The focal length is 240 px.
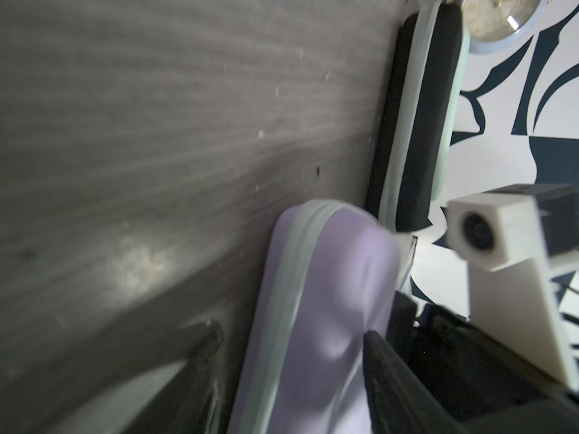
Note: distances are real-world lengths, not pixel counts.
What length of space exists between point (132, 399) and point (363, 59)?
0.177m

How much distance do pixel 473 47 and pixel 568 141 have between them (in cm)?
33.1

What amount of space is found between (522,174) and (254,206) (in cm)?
62.9

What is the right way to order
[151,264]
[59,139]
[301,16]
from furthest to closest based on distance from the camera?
1. [301,16]
2. [151,264]
3. [59,139]

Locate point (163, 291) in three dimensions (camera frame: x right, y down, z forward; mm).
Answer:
(-36, 20, 71)

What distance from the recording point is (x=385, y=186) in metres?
0.194

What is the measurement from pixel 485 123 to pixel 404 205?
1.539 feet

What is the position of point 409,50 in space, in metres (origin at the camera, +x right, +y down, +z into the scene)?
(0.091, -0.119, 0.180)

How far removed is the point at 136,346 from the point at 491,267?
0.143 metres

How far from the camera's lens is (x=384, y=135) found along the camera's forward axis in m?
0.197

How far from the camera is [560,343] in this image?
0.350 ft

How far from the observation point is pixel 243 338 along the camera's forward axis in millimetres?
106

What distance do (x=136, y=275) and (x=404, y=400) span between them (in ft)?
0.246

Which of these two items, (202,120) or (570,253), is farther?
(570,253)

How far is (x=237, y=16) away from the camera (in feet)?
0.222

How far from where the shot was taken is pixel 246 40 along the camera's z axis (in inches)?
2.83

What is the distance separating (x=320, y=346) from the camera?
0.300 ft

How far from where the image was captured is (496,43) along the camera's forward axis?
0.887ft

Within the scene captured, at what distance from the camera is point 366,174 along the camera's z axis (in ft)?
0.657

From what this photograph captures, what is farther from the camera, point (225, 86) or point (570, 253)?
point (570, 253)

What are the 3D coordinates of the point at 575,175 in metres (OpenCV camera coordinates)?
(0.529, -0.073, 0.444)

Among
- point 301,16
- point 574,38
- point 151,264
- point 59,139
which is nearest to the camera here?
point 59,139
